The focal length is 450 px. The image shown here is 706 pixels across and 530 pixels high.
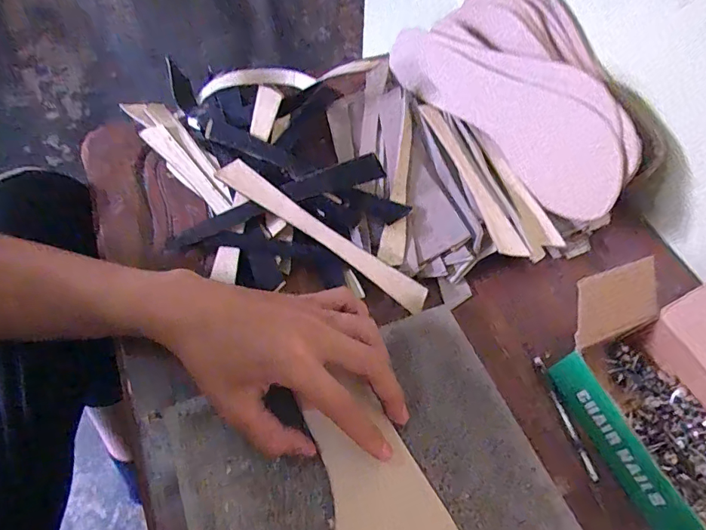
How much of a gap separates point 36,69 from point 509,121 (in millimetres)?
1177

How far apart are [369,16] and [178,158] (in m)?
0.684

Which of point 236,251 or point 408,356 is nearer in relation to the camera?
point 408,356

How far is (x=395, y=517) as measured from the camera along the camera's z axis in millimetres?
266

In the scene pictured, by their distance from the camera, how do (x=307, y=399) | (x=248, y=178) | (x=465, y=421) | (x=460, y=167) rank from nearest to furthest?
(x=307, y=399)
(x=465, y=421)
(x=248, y=178)
(x=460, y=167)

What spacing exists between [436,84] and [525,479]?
35.5cm

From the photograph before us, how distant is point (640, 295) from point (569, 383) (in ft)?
0.243

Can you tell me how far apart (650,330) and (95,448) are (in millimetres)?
739

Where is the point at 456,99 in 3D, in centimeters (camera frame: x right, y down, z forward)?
(9.9, -15.8, 44.5)

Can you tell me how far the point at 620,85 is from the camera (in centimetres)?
41.3

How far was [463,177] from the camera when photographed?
0.400m

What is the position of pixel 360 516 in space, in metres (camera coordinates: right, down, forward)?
(0.005, 0.151, 0.267)

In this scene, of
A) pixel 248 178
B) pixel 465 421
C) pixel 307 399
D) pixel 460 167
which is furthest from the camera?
pixel 460 167

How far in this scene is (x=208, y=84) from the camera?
428mm

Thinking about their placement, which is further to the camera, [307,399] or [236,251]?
[236,251]

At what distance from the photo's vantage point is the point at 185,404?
11.71 inches

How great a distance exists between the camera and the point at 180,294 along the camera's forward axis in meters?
0.292

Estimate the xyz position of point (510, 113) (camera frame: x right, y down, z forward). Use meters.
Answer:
(0.141, -0.135, 0.417)

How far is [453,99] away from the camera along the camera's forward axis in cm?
44.6

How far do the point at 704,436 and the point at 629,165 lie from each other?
19.0 centimetres

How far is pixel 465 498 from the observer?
0.911 feet

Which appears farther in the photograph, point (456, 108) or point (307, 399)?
point (456, 108)

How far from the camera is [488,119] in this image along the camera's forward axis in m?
0.432
